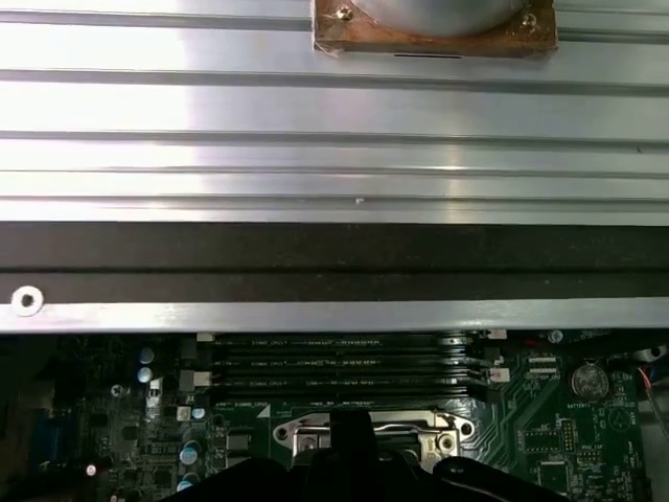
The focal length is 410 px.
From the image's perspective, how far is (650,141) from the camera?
0.905 ft

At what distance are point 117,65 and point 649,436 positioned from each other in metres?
0.374

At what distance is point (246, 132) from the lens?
25.5 centimetres

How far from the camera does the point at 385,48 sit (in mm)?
262

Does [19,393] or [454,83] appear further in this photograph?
[454,83]

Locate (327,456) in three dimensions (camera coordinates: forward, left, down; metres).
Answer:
(0.109, 0.002, 0.053)

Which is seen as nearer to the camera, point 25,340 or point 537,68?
point 25,340

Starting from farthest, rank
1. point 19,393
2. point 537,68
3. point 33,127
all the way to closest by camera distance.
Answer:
point 537,68 → point 33,127 → point 19,393

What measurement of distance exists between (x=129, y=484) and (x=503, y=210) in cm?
25.9

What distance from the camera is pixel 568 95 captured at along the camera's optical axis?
10.76 inches

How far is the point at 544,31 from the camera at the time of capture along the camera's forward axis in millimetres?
267

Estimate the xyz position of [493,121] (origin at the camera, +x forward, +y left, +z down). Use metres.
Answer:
(0.267, -0.103, -0.087)

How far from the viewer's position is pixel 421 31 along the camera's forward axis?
0.842 ft

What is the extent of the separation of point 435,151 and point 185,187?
6.21 inches

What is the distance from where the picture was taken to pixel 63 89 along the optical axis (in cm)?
25.0

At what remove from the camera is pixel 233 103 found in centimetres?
25.7

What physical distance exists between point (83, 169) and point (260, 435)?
0.187 metres

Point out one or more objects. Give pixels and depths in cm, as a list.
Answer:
- cpu cover (302, 435): 20.3 cm
